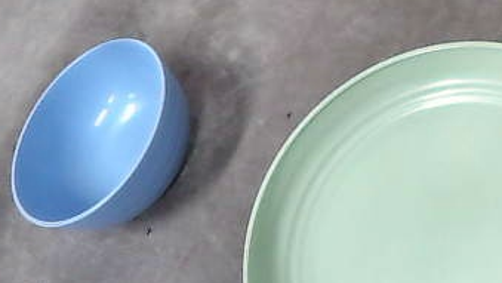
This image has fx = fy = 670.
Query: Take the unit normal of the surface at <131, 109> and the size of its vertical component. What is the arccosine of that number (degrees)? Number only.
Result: 30
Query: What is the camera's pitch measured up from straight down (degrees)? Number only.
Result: 45
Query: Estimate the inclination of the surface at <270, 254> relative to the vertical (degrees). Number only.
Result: 27
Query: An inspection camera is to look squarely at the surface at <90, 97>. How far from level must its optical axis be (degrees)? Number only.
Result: 31
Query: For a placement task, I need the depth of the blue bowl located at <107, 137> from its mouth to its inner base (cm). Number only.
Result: 5.4
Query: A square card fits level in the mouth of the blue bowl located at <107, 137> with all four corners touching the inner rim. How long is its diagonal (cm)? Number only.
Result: 13.4
